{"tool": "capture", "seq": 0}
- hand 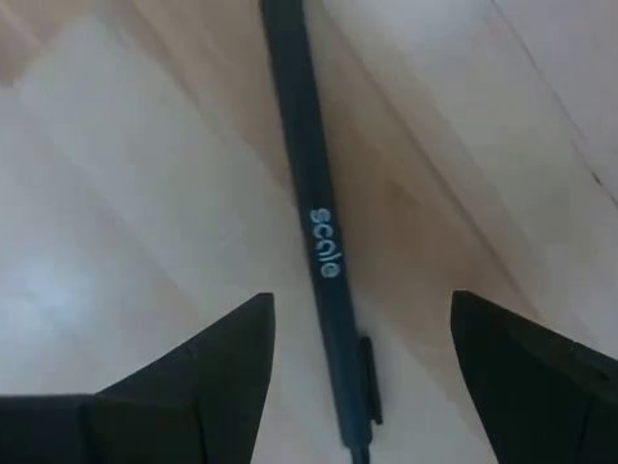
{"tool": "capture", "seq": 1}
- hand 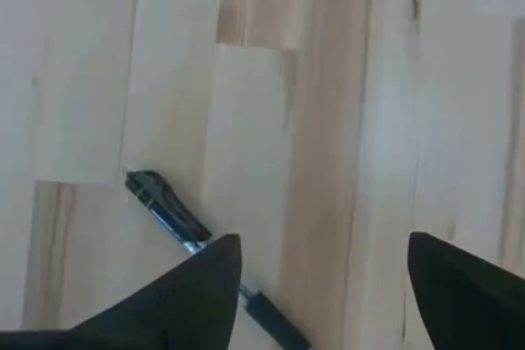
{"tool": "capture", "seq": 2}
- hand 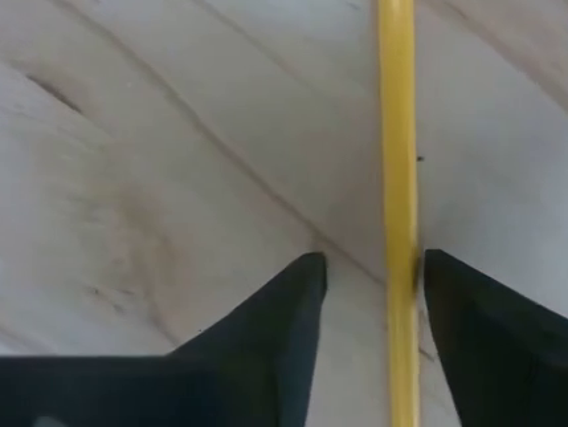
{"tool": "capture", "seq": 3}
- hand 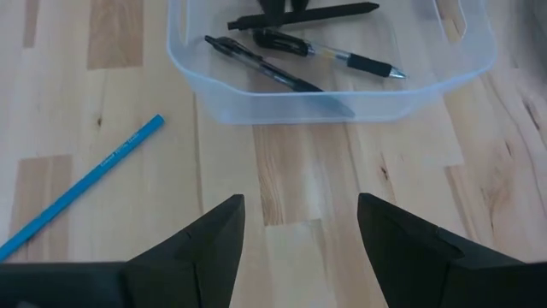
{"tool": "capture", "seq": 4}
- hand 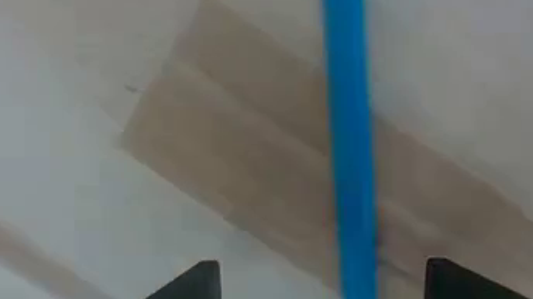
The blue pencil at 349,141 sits 3.0 centimeters from the gripper's fingertips.
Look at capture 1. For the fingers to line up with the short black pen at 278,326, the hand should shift 1.5 centimeters to the left.
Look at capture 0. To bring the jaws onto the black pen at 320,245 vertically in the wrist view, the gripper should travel 1.5 centimeters up.
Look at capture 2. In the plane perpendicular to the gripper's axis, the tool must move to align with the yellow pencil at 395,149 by 0.4 centimeters to the right and 3.1 centimeters up.
